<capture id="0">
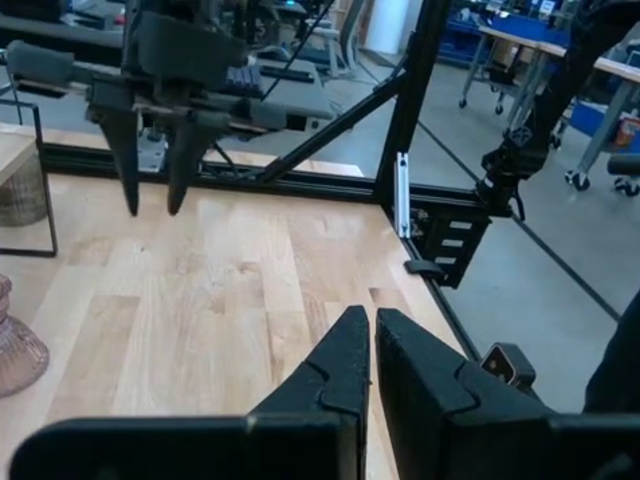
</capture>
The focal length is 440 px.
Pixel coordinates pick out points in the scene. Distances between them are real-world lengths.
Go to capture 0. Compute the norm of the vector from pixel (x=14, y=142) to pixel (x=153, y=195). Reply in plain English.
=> About 258 mm.
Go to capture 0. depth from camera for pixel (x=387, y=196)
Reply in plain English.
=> Close to 798 mm.
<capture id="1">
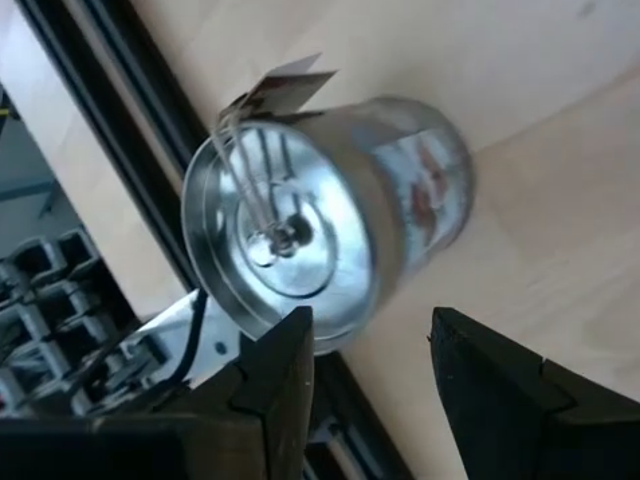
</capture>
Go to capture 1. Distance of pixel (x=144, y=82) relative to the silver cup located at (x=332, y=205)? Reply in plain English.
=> Close to 190 mm.
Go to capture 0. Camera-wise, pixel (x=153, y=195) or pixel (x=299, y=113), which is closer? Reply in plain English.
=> I'd say pixel (x=153, y=195).
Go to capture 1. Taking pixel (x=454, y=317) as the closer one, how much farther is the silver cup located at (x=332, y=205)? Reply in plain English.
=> Estimated 28 mm.
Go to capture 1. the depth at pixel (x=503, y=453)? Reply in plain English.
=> That's 69 mm.
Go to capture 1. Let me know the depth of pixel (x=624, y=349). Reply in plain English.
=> 172 mm from the camera.
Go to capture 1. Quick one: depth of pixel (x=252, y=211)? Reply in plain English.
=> The camera is 141 mm from pixel (x=252, y=211).
